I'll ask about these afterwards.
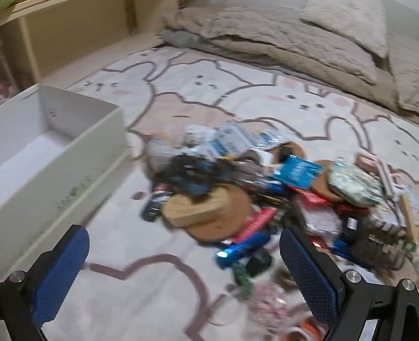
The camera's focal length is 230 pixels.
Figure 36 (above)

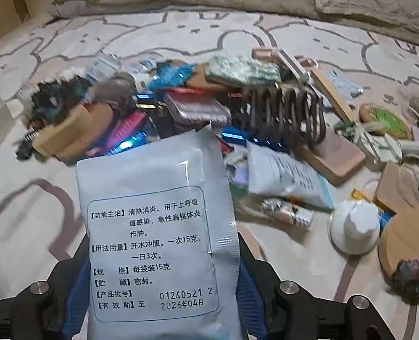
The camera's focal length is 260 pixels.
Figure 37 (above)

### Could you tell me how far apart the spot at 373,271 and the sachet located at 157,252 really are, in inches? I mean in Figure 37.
8.2

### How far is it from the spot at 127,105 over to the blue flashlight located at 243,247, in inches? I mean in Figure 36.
16.8

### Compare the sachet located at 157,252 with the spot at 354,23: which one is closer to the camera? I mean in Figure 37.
sachet located at 157,252

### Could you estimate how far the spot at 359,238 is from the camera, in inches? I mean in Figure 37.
7.5

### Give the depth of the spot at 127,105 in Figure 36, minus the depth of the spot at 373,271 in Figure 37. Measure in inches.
13.2

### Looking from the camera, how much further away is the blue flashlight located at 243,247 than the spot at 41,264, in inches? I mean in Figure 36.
8.7

